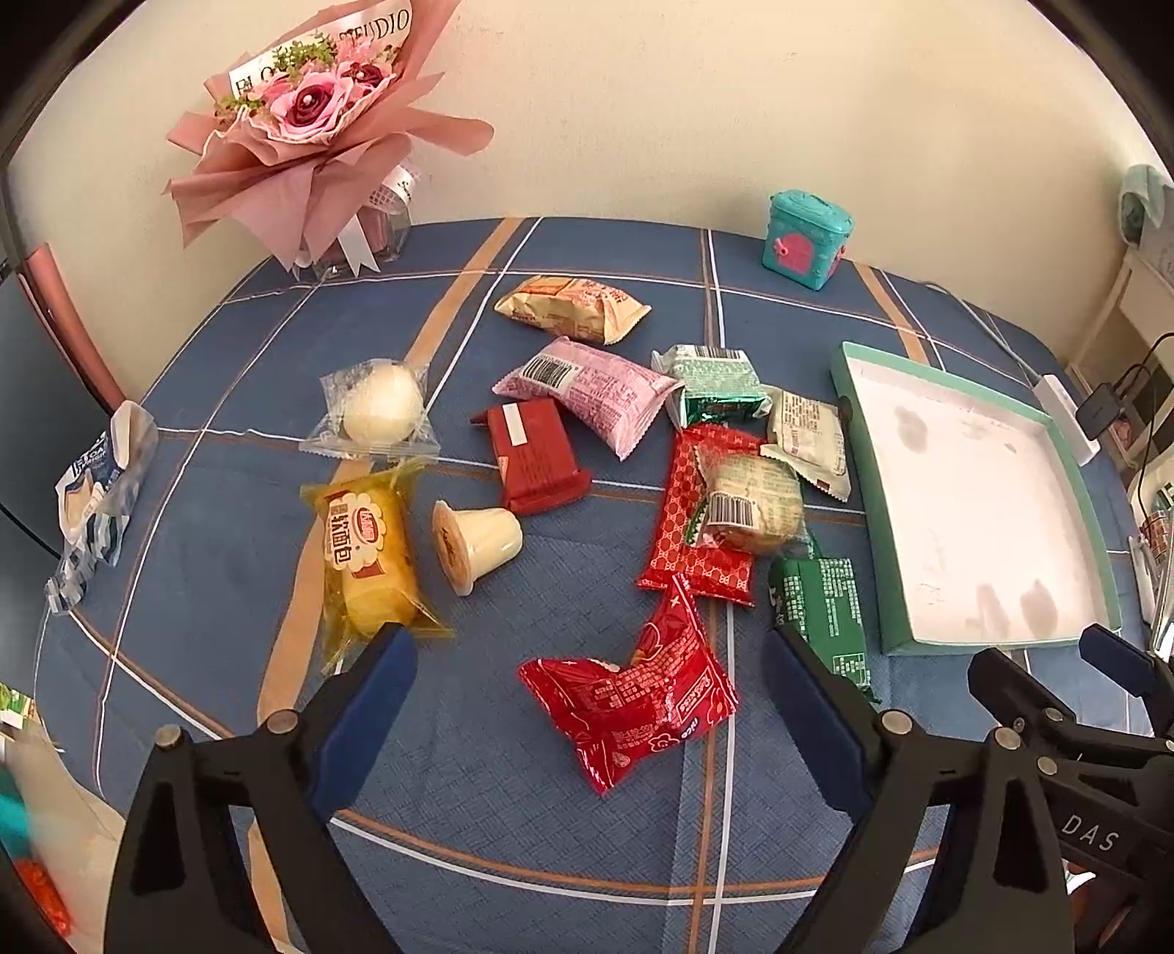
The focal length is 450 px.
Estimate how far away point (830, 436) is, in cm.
25.3
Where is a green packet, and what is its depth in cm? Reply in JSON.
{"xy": [825, 609], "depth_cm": 18.8}
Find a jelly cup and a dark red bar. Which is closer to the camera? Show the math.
Jelly cup: at (478, 539), depth ~ 20.6 cm
Dark red bar: at (535, 456), depth ~ 24.0 cm
Depths: 20.6 < 24.0
Closer to the camera: jelly cup
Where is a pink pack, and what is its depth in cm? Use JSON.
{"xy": [587, 388], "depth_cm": 24.8}
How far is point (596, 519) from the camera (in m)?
0.245
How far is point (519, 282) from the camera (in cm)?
37.3
